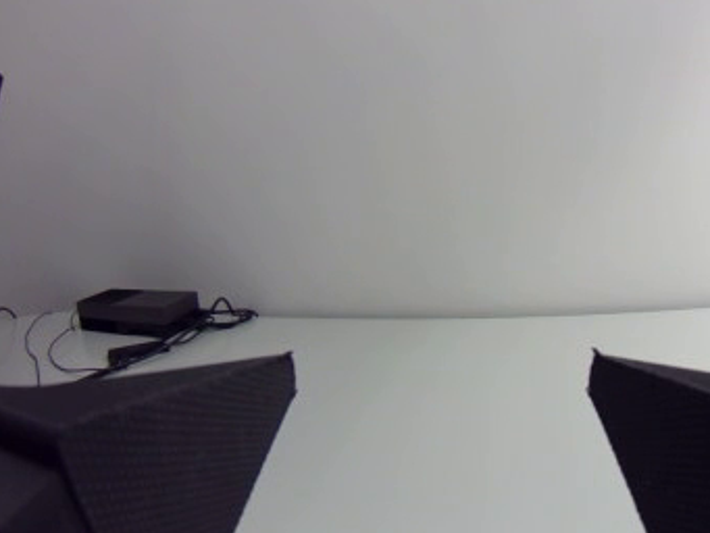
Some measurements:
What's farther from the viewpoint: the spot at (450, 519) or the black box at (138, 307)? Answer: The black box at (138, 307)
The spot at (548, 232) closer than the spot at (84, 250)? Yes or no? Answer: Yes
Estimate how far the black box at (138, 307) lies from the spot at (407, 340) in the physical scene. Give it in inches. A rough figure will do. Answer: 19 inches
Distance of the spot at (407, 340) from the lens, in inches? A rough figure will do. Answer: 27 inches
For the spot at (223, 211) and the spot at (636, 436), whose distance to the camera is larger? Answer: The spot at (223, 211)
